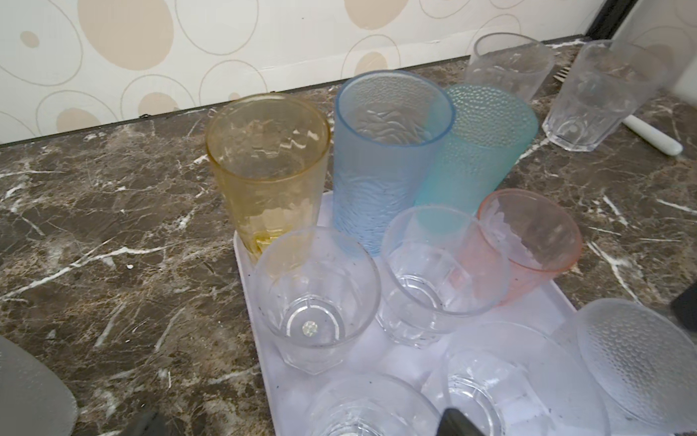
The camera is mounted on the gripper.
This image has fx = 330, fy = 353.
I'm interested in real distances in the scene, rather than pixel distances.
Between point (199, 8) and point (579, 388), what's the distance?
50.7cm
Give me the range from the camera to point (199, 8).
41.3cm
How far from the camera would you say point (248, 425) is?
23.9cm
